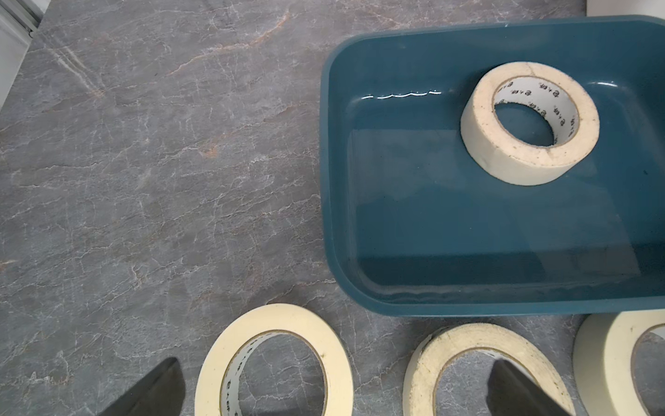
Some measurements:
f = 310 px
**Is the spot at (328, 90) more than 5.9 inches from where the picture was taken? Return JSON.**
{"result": true}

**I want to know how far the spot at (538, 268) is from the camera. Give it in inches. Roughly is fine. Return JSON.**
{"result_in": 11}

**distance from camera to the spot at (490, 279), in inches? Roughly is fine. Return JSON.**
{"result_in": 11}

